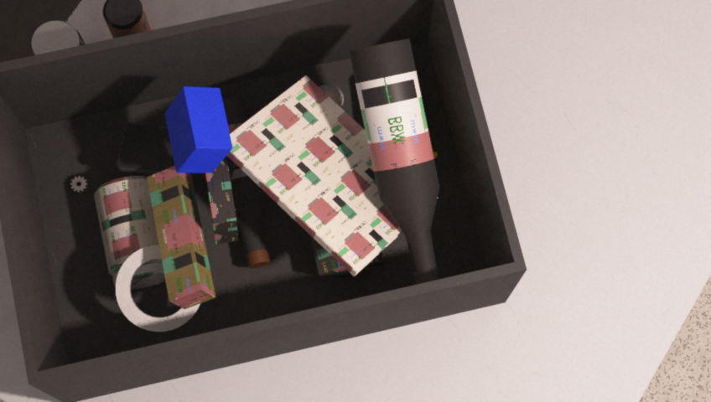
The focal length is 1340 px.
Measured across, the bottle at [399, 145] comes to 0.07 metres.
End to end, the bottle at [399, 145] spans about 0.30 metres.
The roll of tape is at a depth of 1.70 metres.
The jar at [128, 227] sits 1.74 metres from the camera.
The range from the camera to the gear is 1.83 metres.
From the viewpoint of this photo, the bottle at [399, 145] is 1.62 metres away.
